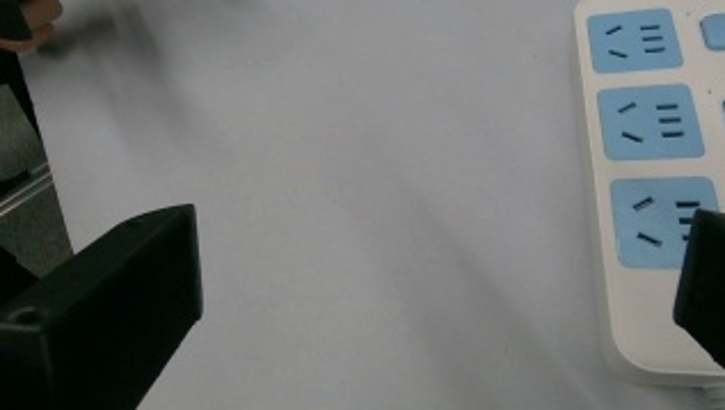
Which of the two, pixel <56, 234> or pixel <504, 117>, is further from the camera?
Pixel <56, 234>.
Which of the two, pixel <209, 209> or pixel <652, 259>, is further from the camera?
Pixel <209, 209>.
Which of the two, the power strip at <689, 150> or pixel <339, 188>, is further from the camera?
Pixel <339, 188>.
Which of the two, pixel <40, 264> or pixel <97, 67>, is further from the camera?
Pixel <40, 264>.
What is the true 3D distance from pixel <40, 264> to the power strip at <689, 150>? Give it in mm.
Around 1375 millimetres.
